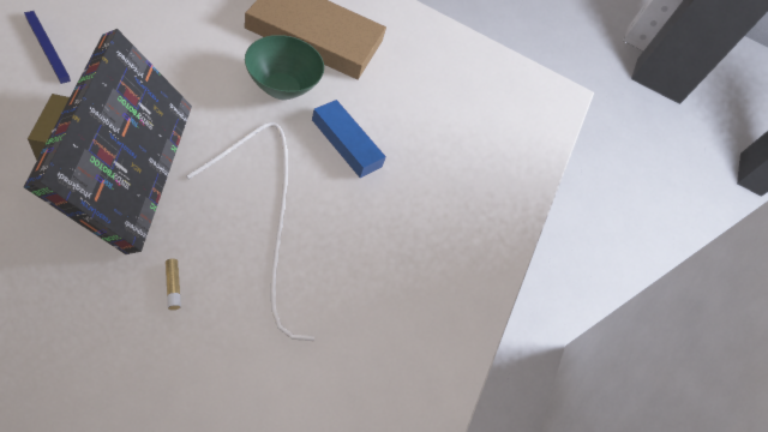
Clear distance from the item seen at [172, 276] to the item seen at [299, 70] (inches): 7.9 inches
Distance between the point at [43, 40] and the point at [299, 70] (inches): 10.3 inches
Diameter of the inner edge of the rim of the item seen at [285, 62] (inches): 3.2 inches
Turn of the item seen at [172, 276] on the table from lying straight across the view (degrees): 76°
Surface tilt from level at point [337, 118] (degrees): 0°
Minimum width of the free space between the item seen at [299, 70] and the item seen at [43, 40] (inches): 6.8 inches
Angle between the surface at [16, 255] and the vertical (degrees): 90°
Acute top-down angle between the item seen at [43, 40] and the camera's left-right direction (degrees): 55°
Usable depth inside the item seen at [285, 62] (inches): 1.4 inches
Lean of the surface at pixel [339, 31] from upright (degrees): 90°
